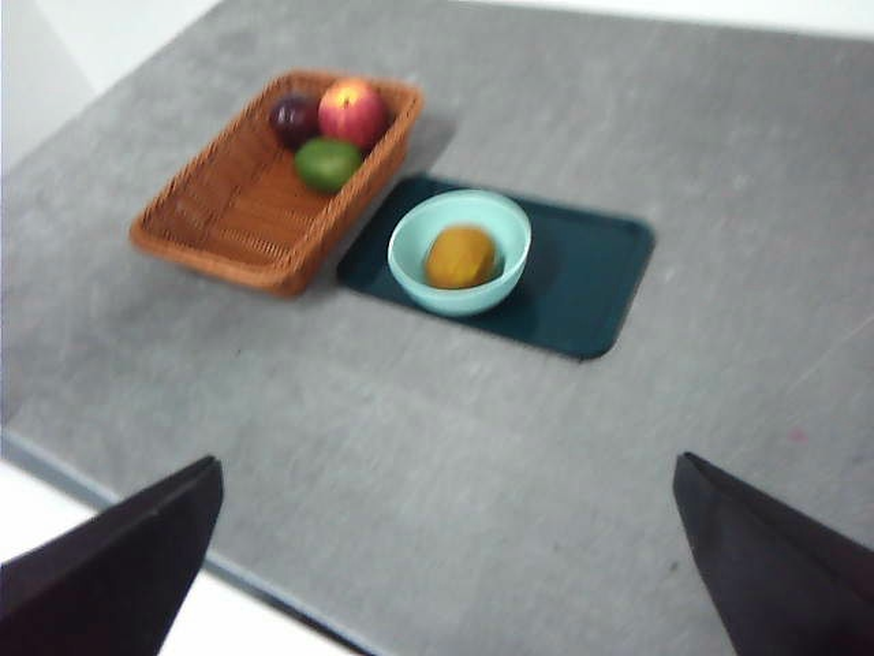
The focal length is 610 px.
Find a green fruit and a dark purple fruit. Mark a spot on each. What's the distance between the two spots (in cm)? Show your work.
Green fruit: pixel (329, 163), depth ≈ 60.6 cm
Dark purple fruit: pixel (291, 119), depth ≈ 64.9 cm
Difference across the image ≈ 7.4 cm
Depth difference = 64.9 - 60.6 = 4.3 cm
Straight-line distance = √(difference across the image² + depth difference²) = √(7.4² + 4.3²) = 8.6 cm
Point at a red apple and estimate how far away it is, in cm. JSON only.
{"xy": [354, 112], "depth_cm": 61.9}
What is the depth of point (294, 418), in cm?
50.5
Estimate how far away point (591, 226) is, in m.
0.577
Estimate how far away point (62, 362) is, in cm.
58.0
